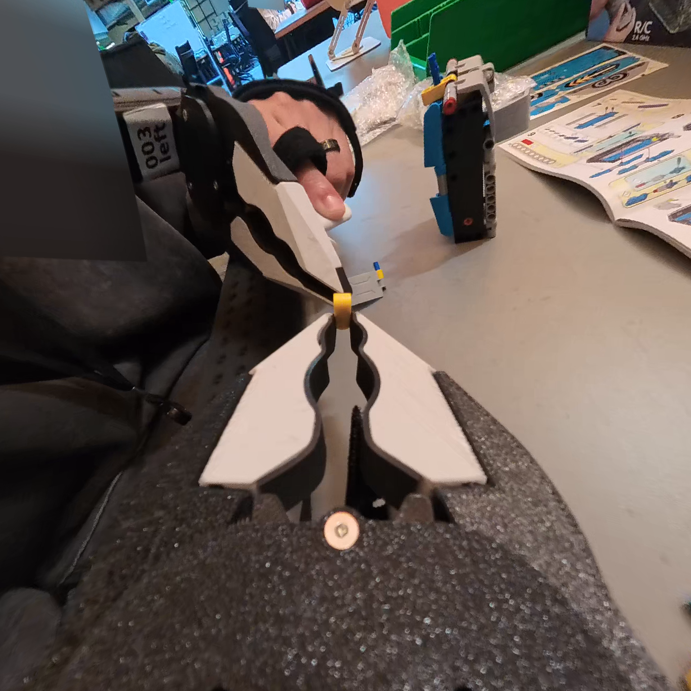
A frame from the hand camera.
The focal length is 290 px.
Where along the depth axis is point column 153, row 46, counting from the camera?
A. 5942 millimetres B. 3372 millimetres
B. 3372 millimetres
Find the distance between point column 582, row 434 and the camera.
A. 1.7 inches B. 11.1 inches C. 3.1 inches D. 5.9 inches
D. 5.9 inches
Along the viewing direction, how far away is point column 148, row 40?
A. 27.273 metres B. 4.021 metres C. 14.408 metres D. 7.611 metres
B. 4.021 metres
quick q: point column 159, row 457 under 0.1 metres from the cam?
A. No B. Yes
B. Yes
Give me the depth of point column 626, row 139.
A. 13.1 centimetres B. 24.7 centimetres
B. 24.7 centimetres
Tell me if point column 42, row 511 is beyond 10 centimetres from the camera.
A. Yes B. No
A. Yes
